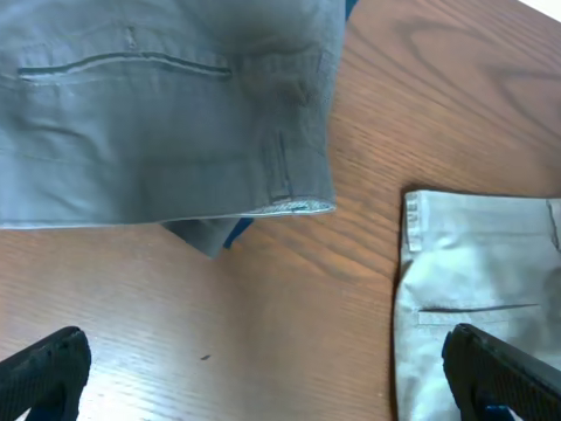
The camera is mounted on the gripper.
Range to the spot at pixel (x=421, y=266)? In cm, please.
34.7 centimeters
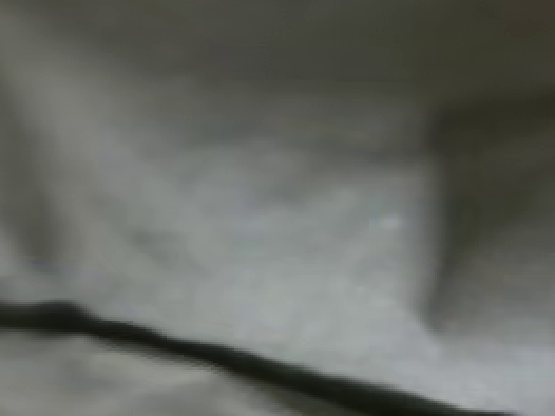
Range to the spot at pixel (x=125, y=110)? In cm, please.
10.0 centimeters
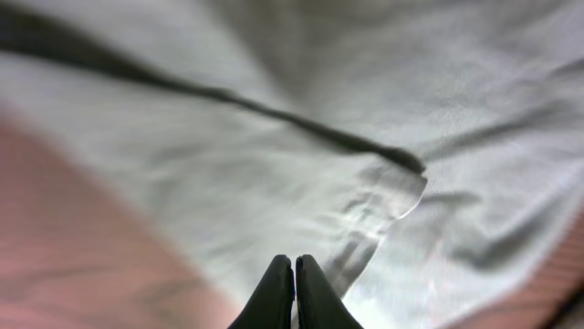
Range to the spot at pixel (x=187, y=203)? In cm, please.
15.0 centimeters
